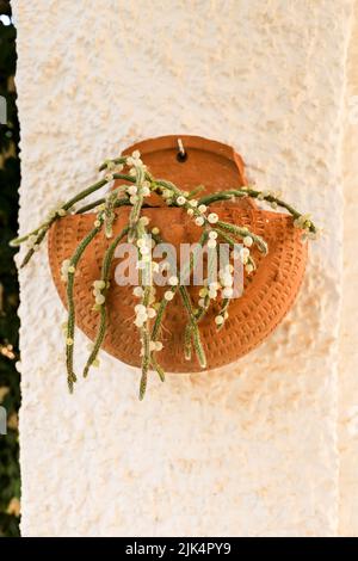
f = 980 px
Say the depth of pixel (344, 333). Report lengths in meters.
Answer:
That's 1.147 meters.
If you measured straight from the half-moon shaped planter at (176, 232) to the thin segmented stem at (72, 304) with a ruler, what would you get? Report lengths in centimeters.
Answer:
Around 12.2 centimeters, point to point.
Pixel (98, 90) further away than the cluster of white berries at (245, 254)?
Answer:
Yes
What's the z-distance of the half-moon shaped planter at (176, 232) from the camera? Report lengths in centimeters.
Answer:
94.8 centimeters, roughly.
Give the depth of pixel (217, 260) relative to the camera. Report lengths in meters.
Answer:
Somewhere near 0.947 meters.
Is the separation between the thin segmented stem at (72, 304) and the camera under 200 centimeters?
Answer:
Yes
